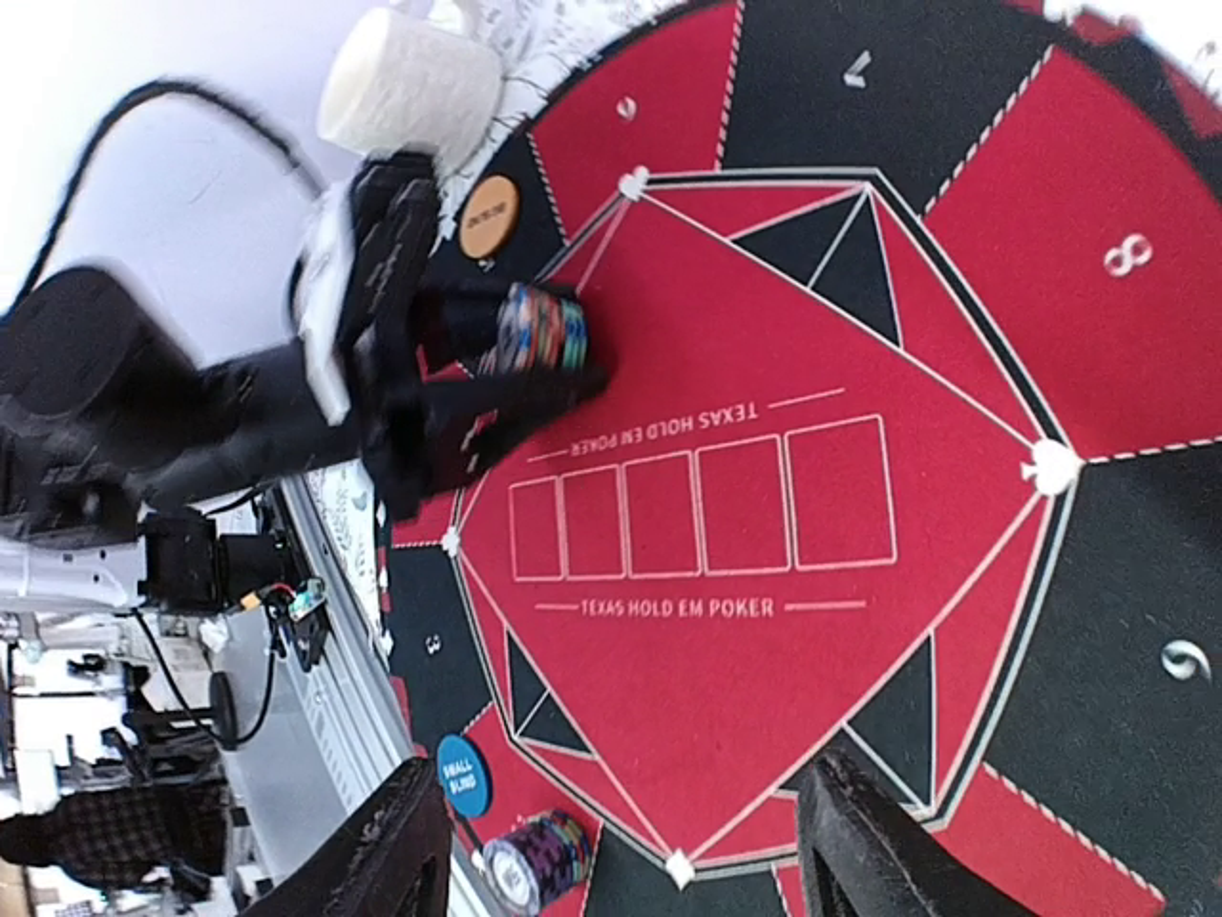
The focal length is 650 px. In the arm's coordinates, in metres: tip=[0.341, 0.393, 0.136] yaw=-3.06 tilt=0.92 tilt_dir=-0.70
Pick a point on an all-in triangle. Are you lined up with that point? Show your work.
All-in triangle: pixel (850, 277)
Where the gripper would land if it went straight down: (889, 665)
Offset right in the image ≈ -0.002 m
Offset up in the image ≈ 0.124 m
Image right, in the arm's axes = (cos(yaw), sin(yaw)) = (cos(-3.06), sin(-3.06)) = (-0.997, -0.082)
Image up, in the arm's axes = (-sin(yaw), cos(yaw)) = (0.082, -0.997)
Move = offset right × image right + offset up × image up = -0.002 × (-0.997, -0.082) + 0.124 × (0.082, -0.997) = (0.012, -0.123) m
Target = tip + move = (0.341, 0.393) + (0.012, -0.123) = (0.353, 0.270) m
Distance to move = √(0.012² + (-0.123)²) = 0.124 m
Lined up (within 0.02 m)? 0.124 ≥ 0.02, so no
